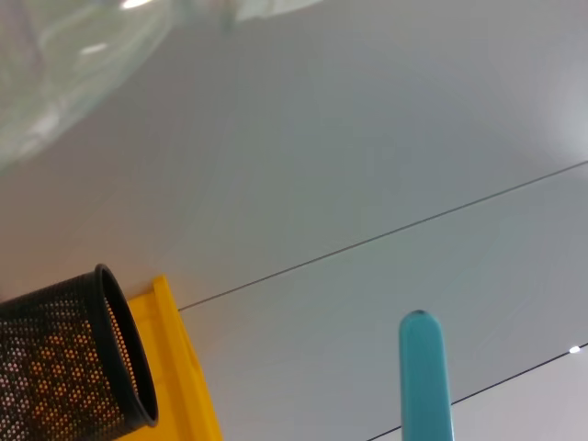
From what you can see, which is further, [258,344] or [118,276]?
[258,344]

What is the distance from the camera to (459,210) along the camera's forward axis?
22.46 inches

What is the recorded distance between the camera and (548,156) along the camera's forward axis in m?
0.57

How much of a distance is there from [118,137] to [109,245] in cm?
9.4

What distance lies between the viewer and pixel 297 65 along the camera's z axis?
40.2 cm

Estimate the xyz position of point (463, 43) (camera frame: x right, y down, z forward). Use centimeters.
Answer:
(13.8, -14.2, 44.4)

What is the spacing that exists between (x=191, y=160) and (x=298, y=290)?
19.5 cm

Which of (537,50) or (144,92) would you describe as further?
(537,50)

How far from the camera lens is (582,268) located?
737 millimetres

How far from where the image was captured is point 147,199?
1.389 feet

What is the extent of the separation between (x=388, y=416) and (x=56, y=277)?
1.756 feet

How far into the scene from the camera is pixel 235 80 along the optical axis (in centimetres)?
39.2

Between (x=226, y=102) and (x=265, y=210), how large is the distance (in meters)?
0.11

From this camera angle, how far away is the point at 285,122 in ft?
1.40

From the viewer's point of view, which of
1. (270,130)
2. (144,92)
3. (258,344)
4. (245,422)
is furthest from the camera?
(245,422)

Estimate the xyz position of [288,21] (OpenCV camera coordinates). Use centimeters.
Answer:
(0.0, -13.6, 38.0)

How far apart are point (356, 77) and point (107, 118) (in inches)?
7.22

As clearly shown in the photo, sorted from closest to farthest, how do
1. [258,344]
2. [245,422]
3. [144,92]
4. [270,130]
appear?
1. [144,92]
2. [270,130]
3. [258,344]
4. [245,422]

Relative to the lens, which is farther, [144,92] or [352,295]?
[352,295]

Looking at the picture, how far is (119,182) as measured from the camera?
0.41 metres

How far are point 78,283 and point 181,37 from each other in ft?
0.59

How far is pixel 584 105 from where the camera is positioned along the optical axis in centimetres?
54.3

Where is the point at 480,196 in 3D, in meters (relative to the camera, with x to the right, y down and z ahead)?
(0.195, -0.027, 0.568)
